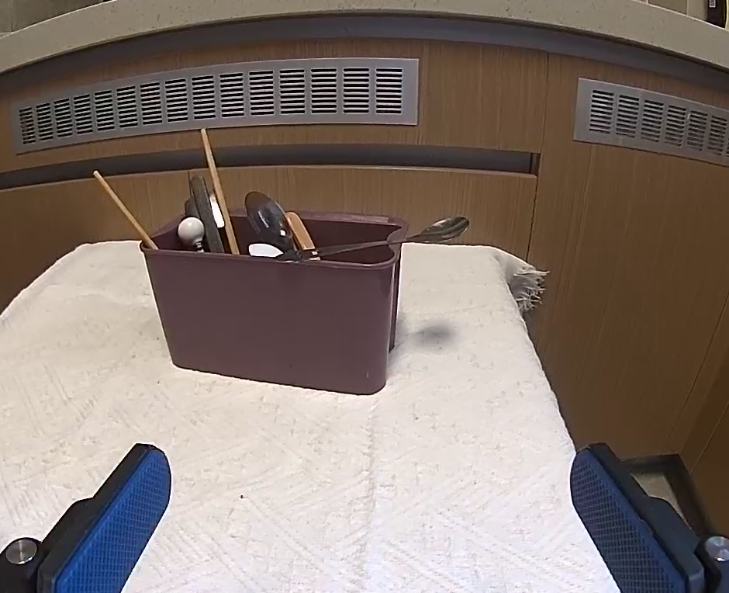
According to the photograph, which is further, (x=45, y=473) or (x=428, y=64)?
(x=428, y=64)

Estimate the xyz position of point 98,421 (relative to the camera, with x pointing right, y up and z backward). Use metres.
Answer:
(-0.198, -0.092, -0.307)

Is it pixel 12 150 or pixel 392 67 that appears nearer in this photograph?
pixel 392 67

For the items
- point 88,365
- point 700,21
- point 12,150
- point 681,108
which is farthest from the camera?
point 12,150

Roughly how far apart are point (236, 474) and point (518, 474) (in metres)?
0.175

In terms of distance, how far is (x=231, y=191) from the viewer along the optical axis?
58.7 cm

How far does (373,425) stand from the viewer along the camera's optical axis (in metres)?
0.315

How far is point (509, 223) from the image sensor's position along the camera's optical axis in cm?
58.3

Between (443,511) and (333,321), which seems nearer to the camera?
(443,511)

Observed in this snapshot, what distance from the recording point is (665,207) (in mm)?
551

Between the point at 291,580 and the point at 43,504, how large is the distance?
170 mm

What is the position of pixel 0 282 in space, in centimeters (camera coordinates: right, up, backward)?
(-65.7, 2.9, -67.8)

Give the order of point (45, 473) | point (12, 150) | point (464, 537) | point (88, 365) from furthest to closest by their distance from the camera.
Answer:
point (12, 150) > point (88, 365) > point (45, 473) > point (464, 537)

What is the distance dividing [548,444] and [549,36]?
450 mm

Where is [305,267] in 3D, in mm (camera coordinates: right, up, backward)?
(-37, 18, -300)

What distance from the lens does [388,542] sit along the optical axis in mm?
233

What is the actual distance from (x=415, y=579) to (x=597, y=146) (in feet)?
1.730

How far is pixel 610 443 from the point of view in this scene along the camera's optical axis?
75.4cm

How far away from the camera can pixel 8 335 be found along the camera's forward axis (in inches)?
15.55

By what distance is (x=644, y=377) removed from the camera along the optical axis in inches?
26.84

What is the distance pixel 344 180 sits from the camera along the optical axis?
57.4cm

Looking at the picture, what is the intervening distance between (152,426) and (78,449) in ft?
0.194

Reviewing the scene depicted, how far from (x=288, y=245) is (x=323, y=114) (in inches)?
9.88
